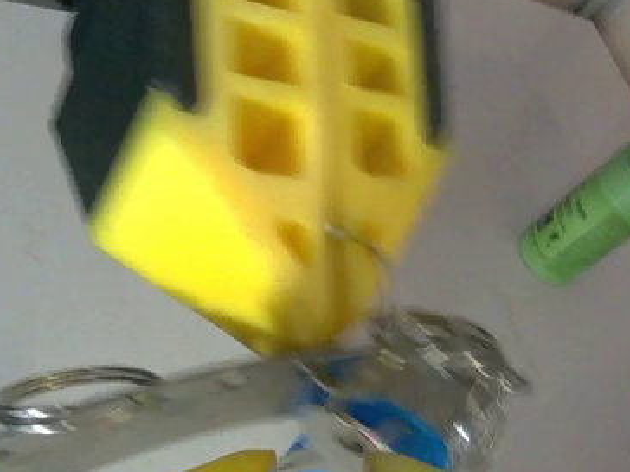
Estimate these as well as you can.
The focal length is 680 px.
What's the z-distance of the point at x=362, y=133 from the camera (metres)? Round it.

about 0.11 metres

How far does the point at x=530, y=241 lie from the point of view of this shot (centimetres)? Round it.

about 50 centimetres

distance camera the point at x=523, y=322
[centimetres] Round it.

about 46 centimetres

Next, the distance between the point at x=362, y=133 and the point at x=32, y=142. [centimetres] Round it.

about 32 centimetres

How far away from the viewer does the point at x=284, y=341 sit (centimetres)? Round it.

about 10 centimetres

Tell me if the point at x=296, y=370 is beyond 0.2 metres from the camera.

no

